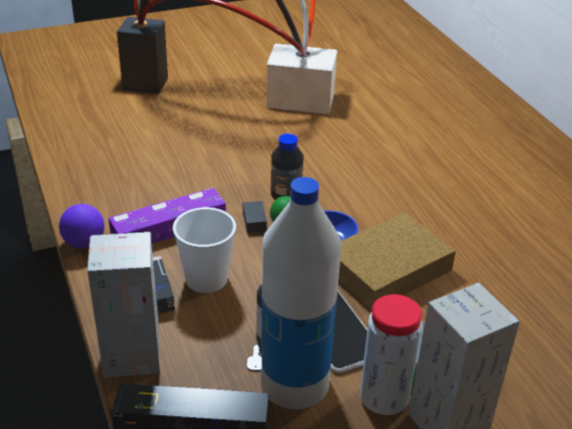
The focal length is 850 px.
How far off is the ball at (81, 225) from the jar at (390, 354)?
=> 51.8 centimeters
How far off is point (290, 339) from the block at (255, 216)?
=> 37.9 centimeters
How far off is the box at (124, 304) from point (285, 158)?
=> 43.1 centimeters
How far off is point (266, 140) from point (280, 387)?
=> 61.0 centimeters
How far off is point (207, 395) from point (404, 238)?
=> 40.9 centimeters
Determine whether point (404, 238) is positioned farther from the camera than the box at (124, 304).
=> Yep
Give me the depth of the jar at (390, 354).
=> 98.1 centimeters
